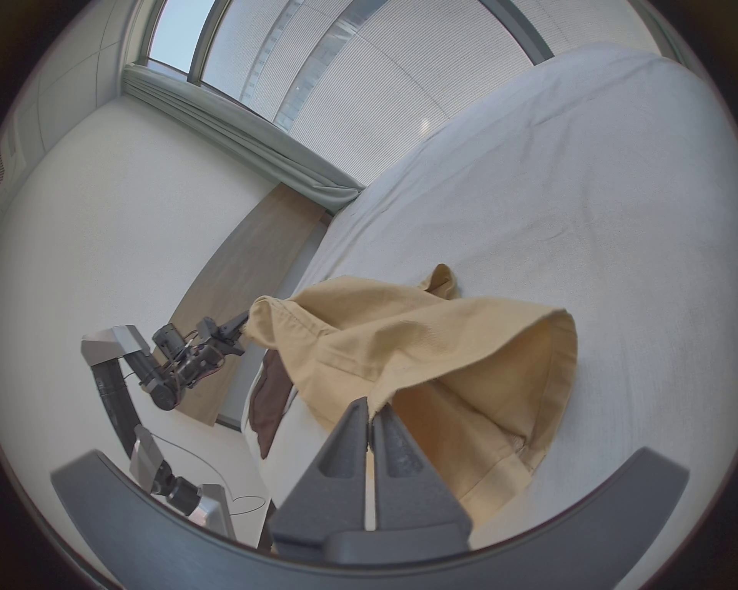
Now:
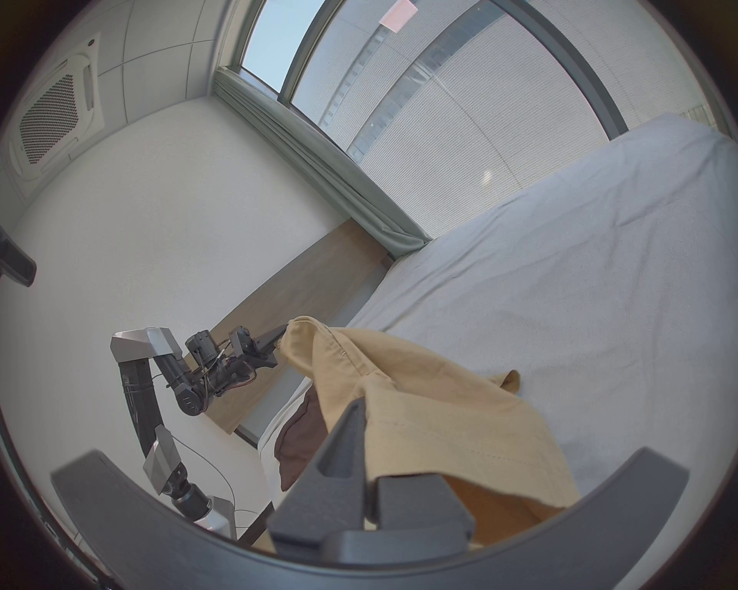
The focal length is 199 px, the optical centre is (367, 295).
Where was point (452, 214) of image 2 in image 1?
[382, 159]
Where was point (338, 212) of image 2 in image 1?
[266, 179]
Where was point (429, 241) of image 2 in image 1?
[363, 189]
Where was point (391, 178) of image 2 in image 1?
[315, 134]
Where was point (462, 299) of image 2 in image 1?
[389, 227]
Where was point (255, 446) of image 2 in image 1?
[238, 430]
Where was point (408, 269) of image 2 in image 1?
[345, 219]
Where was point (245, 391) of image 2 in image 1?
[213, 378]
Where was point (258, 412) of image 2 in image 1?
[231, 396]
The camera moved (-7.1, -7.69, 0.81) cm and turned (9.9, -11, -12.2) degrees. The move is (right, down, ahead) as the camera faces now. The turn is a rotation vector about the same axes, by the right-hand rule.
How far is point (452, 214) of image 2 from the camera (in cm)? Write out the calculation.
In image 1: (382, 159)
Lens distortion: too large to triangulate
Depth ≈ 116.7 cm
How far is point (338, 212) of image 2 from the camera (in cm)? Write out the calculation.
In image 1: (266, 179)
Lens distortion: too large to triangulate
Depth ≈ 143.1 cm
